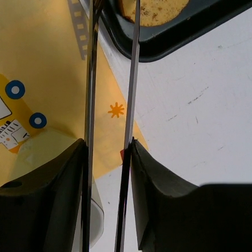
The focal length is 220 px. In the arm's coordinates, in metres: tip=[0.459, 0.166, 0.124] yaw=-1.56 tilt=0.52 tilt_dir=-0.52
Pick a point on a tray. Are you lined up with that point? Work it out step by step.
Tray: at (203, 23)
Going straight down, the gripper lands at: (84, 93)
Error right in the picture ≈ 0.121 m
Error up in the picture ≈ 0.071 m
Picture right, in the arm's axes = (cos(yaw), sin(yaw)) = (cos(-1.56), sin(-1.56)) = (0.011, -1.000)
Picture up, in the arm's axes = (-sin(yaw), cos(yaw)) = (1.000, 0.011)
Move = error right × picture right + error up × picture up = 0.121 × (0.011, -1.000) + 0.071 × (1.000, 0.011) = (0.072, -0.120) m
Target = tip + move = (0.459, 0.166) + (0.072, -0.120) = (0.531, 0.046) m
Length of the move = √(0.072² + (-0.120)²) = 0.140 m
Lined up (within 0.02 m)? 0.140 ≥ 0.02, so no
